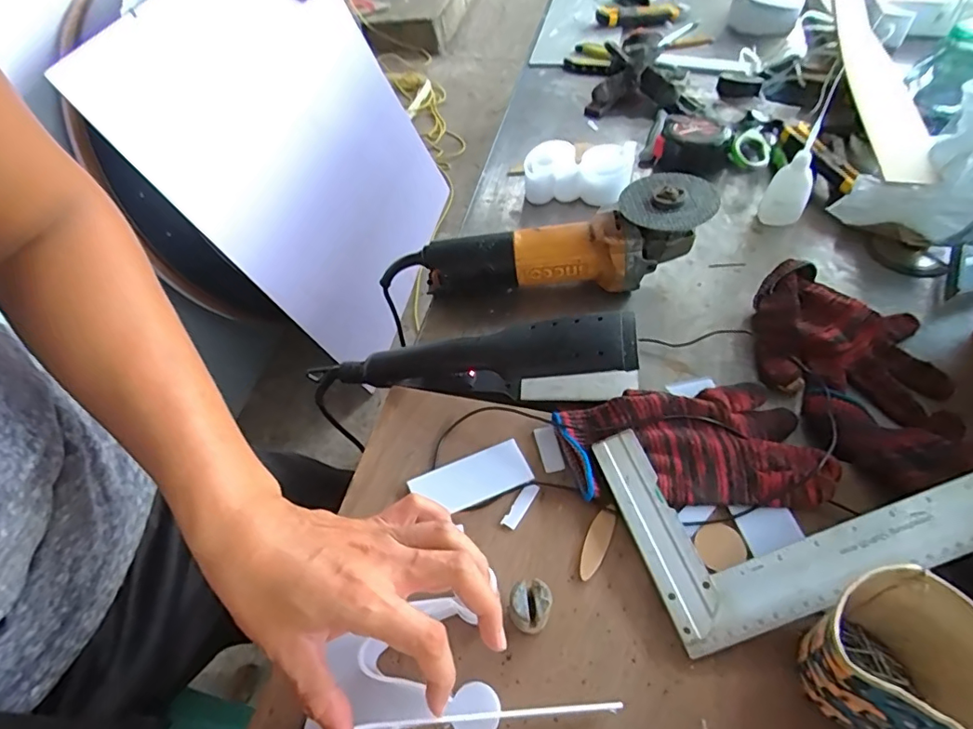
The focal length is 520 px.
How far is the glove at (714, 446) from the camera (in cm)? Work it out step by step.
Edges: (564, 461), (835, 457)
Real size ~ 21.0 cm
Size in the image = sqrt((835 - 564)**2 + (461 - 457)**2) = 271 px
Distance from the camera = focal length * real size / size in the image = 520 * 21.0 / 271 = 40.3 cm
